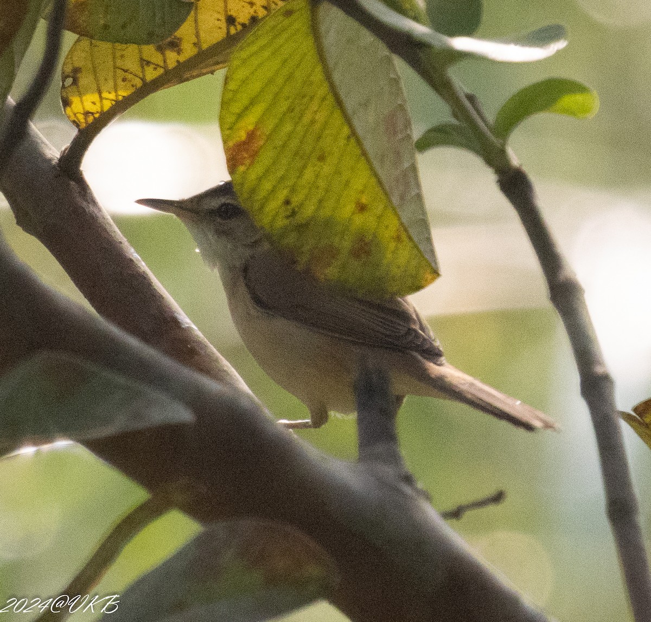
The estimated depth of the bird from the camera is 0.330 metres.
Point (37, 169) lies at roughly 0.222 metres from the camera.
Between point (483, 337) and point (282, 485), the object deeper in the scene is point (483, 337).
